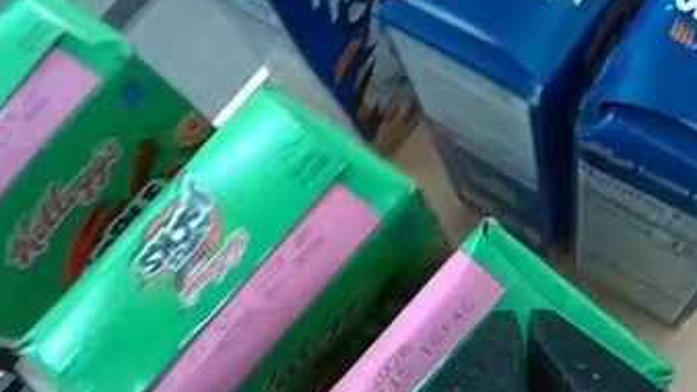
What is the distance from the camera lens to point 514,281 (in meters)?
0.112

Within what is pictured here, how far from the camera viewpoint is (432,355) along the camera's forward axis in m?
0.110

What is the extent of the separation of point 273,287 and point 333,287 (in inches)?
0.42

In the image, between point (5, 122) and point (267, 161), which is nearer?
point (267, 161)

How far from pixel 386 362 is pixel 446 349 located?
10 millimetres

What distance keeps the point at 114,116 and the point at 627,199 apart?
11.7 cm

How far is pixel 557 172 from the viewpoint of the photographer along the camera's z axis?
157mm

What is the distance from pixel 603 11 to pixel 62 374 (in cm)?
12.3

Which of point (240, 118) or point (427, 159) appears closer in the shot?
point (240, 118)

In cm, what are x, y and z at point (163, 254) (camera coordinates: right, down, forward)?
(-3.4, 1.1, 13.2)

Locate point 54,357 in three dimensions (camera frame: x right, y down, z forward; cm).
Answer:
(-5.3, 3.0, 13.2)

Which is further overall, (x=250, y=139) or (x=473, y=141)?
(x=473, y=141)

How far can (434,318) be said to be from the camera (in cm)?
11.2

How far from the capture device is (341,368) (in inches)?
5.76

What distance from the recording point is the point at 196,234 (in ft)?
0.431

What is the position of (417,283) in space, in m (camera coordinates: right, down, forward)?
(0.015, 0.019, 0.147)

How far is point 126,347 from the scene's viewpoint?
0.127 m

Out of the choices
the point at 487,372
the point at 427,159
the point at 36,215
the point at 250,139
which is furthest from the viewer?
the point at 427,159

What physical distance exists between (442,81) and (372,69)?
0.073 meters

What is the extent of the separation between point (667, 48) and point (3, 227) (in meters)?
0.142

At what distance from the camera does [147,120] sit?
171 millimetres

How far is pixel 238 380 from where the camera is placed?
0.121 meters

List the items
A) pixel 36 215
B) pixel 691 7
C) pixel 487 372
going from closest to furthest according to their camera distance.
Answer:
pixel 487 372 → pixel 691 7 → pixel 36 215
